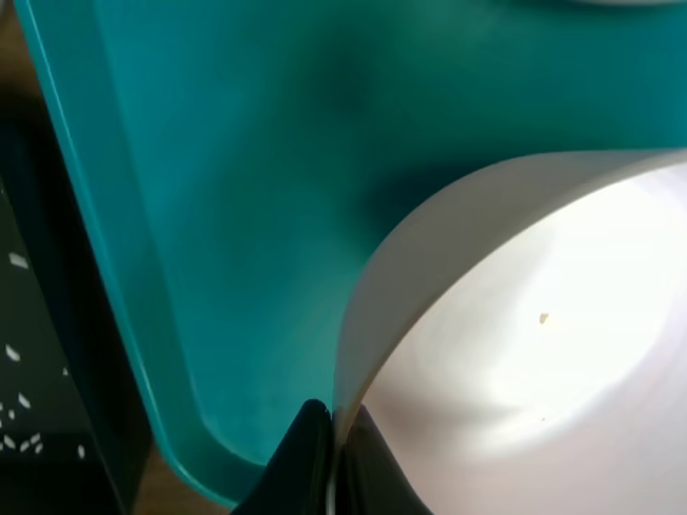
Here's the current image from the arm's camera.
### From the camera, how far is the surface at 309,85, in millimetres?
146 mm

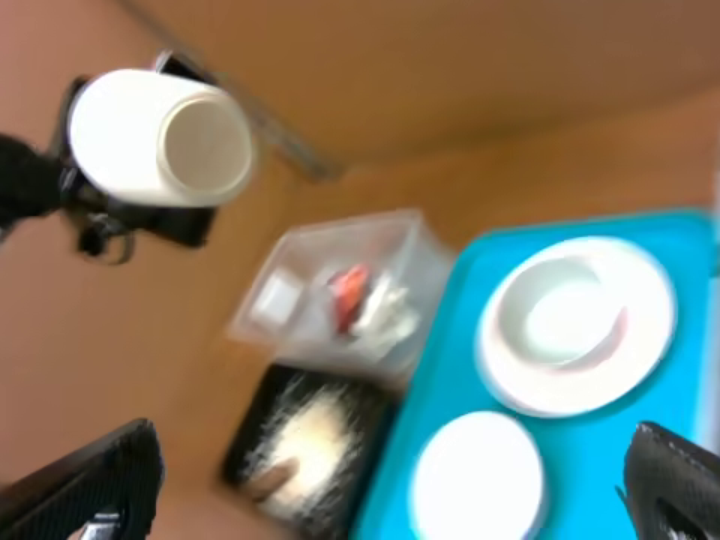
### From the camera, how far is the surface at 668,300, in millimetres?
401 mm

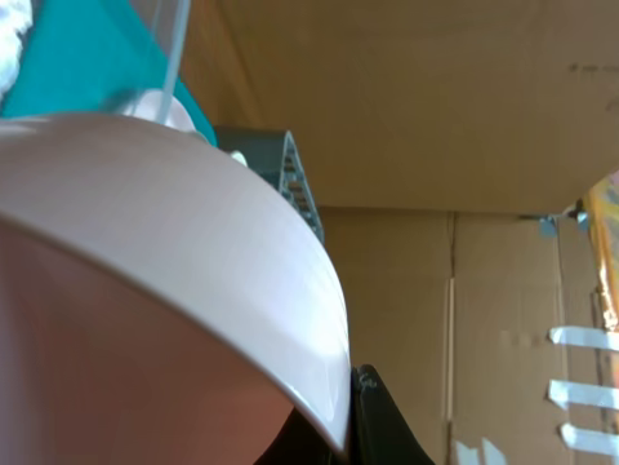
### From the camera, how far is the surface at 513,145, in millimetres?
807 mm

